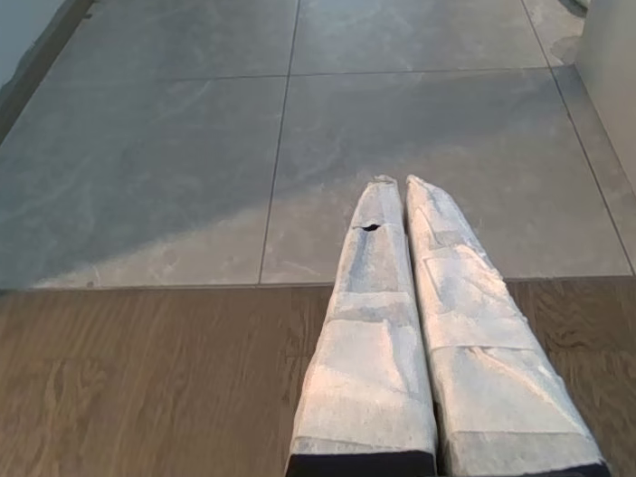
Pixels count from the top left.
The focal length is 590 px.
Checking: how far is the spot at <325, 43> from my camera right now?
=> 1.472 meters
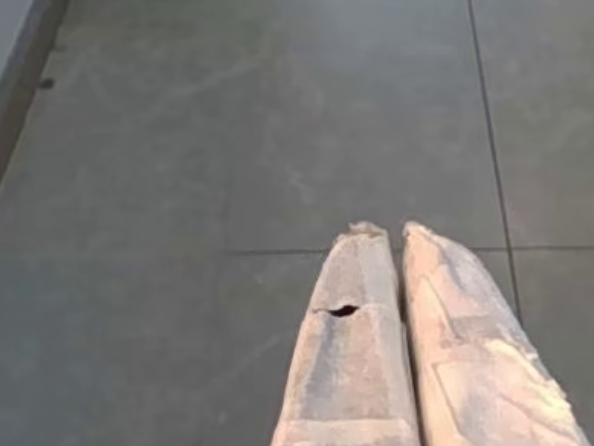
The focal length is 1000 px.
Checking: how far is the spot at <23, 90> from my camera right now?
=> 1.320 meters
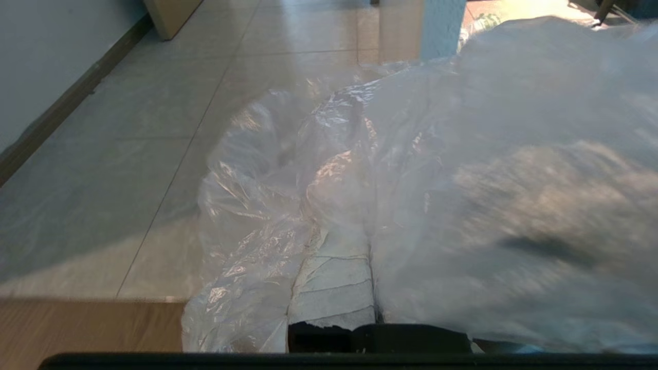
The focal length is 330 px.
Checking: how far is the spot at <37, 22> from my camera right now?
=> 1.264 meters
